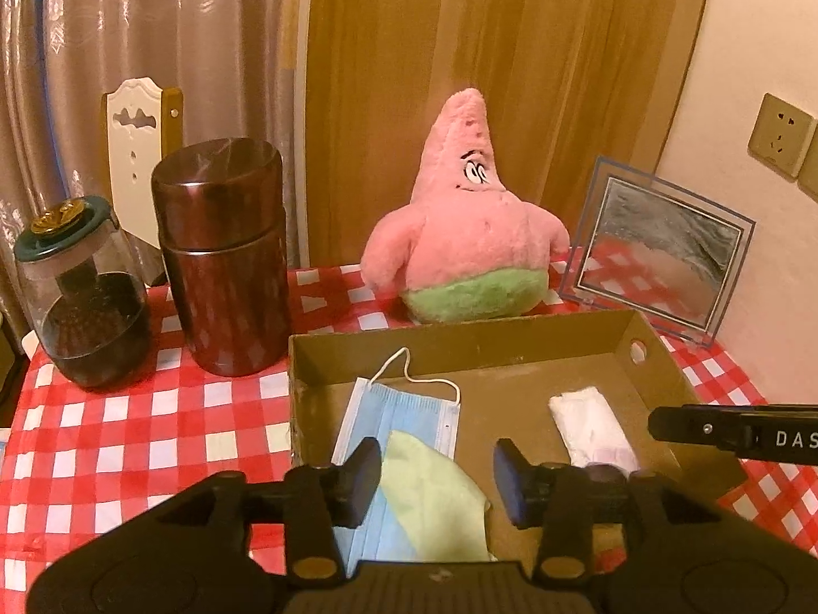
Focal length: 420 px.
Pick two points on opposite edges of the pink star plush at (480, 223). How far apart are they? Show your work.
Actual span ~ 15.6 cm
Endpoints: (414, 185), (548, 262)
Span in pixels = sqrt((548 - 414)**2 + (262 - 185)**2) = 155 px
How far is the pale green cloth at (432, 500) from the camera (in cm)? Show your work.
Actual span ~ 6.0 cm
Endpoints: (397, 520), (471, 479)
Span in pixels = sqrt((471 - 397)**2 + (520 - 479)**2) = 85 px
Distance from the camera = focal length * actual span / span in pixels = 420 * 6.0 / 85 = 29.6 cm
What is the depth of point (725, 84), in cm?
39.0
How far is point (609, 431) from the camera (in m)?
0.341
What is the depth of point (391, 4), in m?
0.309
